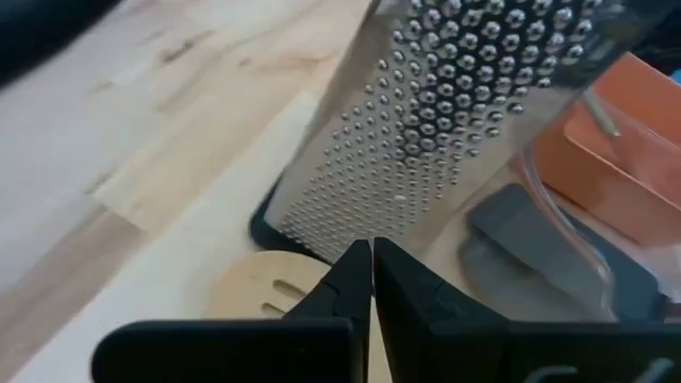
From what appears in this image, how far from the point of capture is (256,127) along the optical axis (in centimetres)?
22.1

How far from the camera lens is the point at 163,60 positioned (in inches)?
8.84

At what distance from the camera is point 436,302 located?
65 millimetres

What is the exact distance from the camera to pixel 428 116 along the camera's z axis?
98 mm

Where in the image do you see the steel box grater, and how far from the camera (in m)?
(458, 129), 0.097 m

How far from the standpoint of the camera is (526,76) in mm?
81

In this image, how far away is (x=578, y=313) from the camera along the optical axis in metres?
0.204

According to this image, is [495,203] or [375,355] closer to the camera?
[375,355]

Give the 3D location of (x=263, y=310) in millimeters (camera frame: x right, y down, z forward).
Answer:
(-37, 54, 160)

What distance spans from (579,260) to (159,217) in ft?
0.839

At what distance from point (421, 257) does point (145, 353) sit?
0.611 ft

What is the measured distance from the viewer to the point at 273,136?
22.2cm

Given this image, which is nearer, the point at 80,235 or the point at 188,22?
the point at 80,235

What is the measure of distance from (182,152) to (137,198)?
0.036 m

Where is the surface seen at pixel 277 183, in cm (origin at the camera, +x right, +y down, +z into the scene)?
(-3.9, -0.7, 20.5)

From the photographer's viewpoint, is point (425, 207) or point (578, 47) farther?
point (425, 207)

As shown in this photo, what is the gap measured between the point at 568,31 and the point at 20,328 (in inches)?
7.83

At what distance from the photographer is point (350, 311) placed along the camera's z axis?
6.2 cm

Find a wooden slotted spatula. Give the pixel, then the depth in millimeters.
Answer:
(263, 292), 163 millimeters
